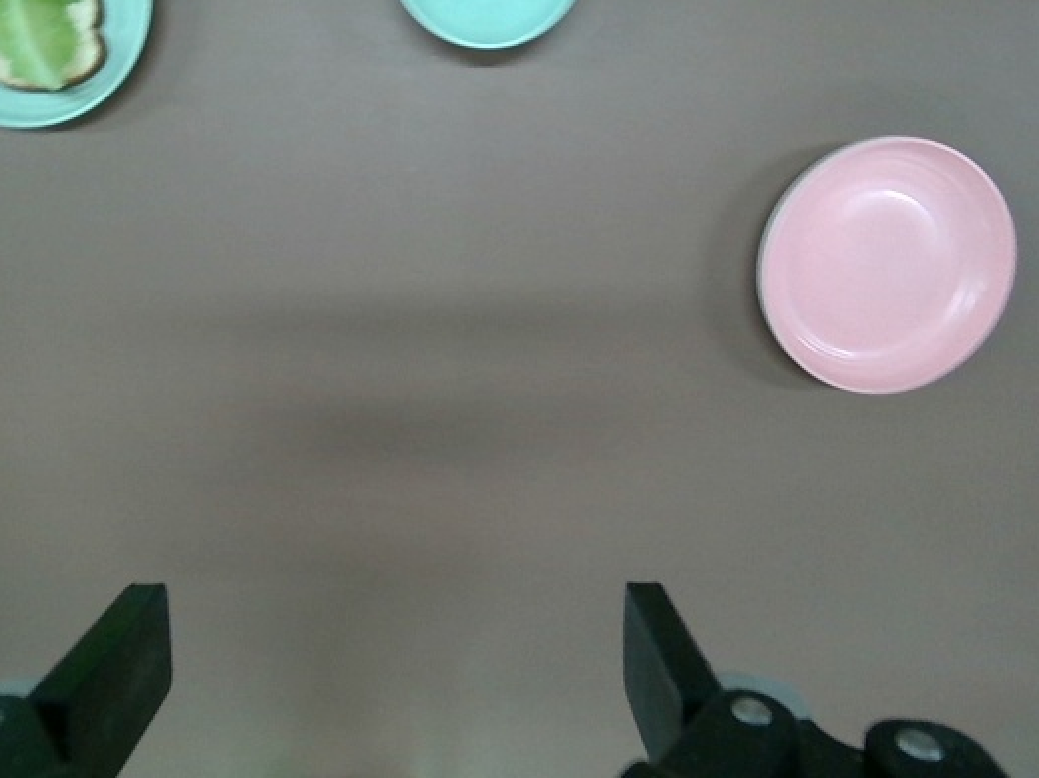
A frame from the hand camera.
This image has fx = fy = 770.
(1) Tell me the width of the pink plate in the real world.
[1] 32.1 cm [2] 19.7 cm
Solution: 2
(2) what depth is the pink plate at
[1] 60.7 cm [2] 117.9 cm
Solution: 1
